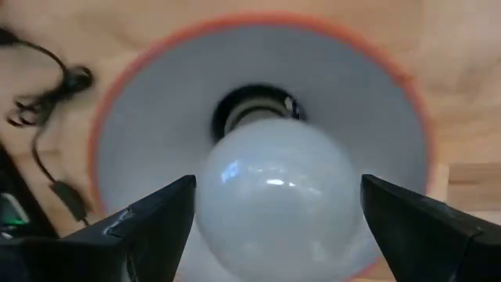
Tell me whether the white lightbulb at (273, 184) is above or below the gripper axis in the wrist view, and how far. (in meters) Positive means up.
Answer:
+0.006
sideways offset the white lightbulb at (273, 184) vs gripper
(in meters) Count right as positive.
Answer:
-0.003
